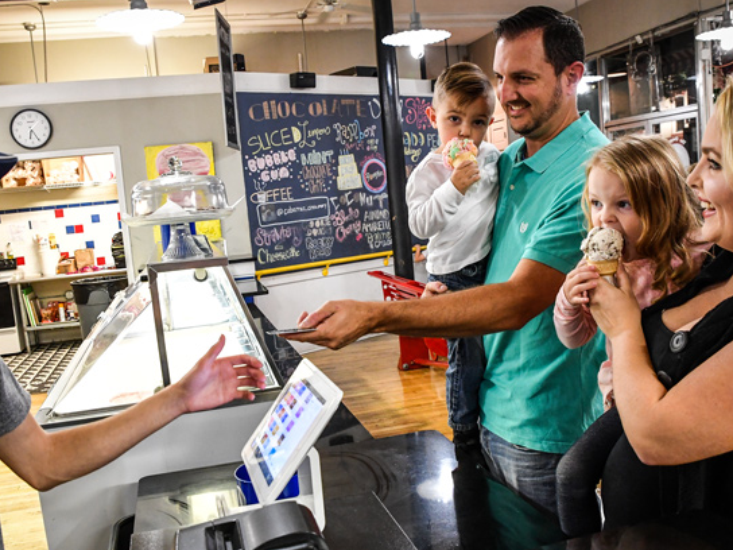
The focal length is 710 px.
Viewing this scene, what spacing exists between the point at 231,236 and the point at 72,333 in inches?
149

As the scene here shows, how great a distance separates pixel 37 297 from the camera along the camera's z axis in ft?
32.7

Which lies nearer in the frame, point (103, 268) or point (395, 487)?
point (395, 487)

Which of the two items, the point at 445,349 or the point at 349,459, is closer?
the point at 349,459

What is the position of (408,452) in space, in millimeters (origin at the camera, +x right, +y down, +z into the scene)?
(129, 537, 2133)

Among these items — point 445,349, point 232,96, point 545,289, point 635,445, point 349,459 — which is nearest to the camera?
point 635,445

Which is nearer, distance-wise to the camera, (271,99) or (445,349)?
(445,349)

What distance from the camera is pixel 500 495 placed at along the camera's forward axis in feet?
5.80

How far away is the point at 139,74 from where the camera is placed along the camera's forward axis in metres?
10.1

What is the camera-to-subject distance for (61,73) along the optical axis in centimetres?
985

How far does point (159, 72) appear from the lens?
10178mm

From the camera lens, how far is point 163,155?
7.65 meters

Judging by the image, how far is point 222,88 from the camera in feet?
21.5

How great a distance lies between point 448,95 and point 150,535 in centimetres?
237

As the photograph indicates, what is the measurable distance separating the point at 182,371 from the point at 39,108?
20.1ft

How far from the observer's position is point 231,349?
8.19ft

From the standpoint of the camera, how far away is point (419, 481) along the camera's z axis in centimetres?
190

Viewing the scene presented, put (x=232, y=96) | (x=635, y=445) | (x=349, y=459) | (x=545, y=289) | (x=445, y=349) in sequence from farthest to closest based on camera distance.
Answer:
(x=232, y=96) → (x=445, y=349) → (x=349, y=459) → (x=545, y=289) → (x=635, y=445)

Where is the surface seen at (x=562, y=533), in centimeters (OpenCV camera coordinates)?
(42, 55, 151)

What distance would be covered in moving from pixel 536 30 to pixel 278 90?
634 centimetres

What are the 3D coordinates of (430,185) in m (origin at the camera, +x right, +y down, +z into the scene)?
(0.30, -0.41, 3.30)

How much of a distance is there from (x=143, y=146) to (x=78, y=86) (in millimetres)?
865

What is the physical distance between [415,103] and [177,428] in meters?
7.59
